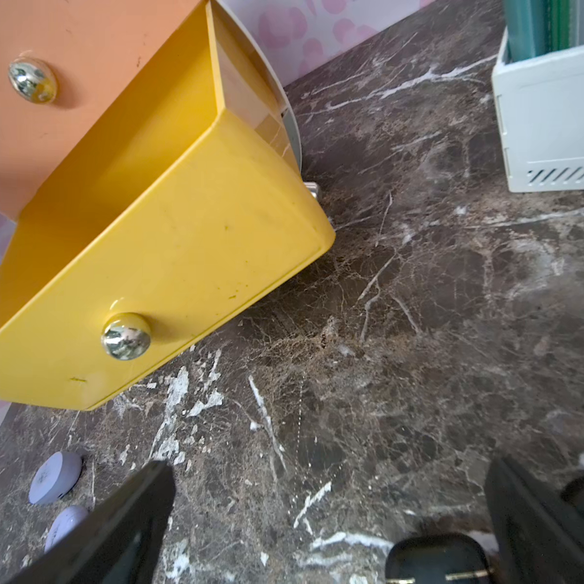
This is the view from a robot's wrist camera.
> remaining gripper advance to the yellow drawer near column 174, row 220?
7.0 cm
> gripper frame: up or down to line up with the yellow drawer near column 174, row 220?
up
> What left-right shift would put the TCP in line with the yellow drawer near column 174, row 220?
6.3 cm left
